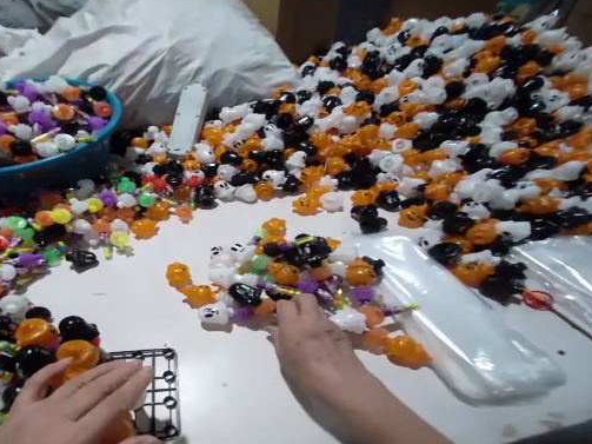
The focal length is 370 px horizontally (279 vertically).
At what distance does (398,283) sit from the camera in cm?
53.9

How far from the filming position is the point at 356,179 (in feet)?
2.492

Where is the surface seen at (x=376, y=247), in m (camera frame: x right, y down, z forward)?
(0.113, 0.054, 0.606)

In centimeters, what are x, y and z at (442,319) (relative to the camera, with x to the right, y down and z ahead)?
(17.1, 16.0, 49.1)

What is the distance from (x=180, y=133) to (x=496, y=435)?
773 mm

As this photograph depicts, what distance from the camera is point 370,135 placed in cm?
80.0

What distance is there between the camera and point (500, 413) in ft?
1.356

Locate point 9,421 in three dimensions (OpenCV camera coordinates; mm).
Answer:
(-192, 180, 192)

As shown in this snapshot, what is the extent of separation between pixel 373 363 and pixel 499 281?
0.744 ft

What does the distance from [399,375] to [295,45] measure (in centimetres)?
109.0

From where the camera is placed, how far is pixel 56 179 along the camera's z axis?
1.867 ft

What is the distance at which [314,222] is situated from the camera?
685 mm

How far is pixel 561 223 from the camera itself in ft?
2.188

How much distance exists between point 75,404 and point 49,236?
1.357 feet

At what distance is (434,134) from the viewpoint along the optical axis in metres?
0.821

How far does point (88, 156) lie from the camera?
2.037ft
